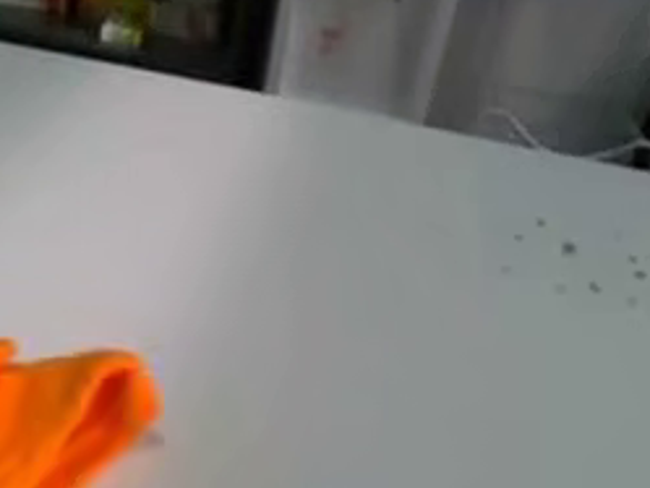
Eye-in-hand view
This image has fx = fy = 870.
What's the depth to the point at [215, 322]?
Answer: Roughly 42.1 cm.
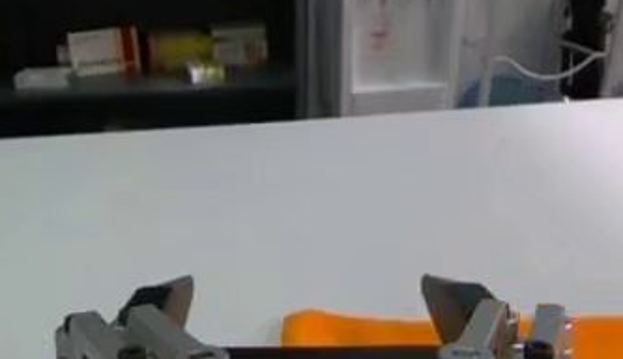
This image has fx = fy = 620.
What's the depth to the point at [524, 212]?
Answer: Roughly 38.2 cm.
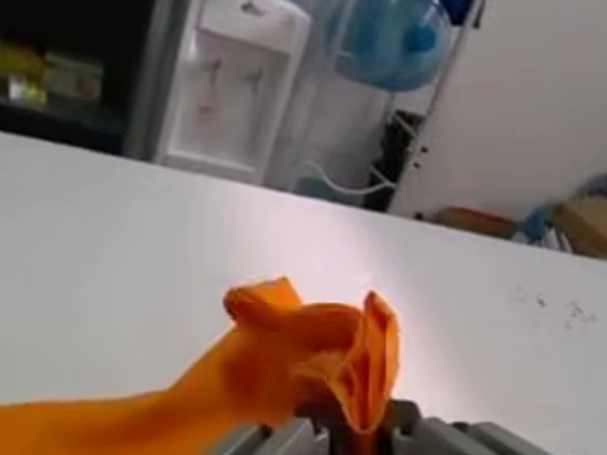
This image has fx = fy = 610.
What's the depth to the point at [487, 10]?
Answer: Roughly 201.1 cm.
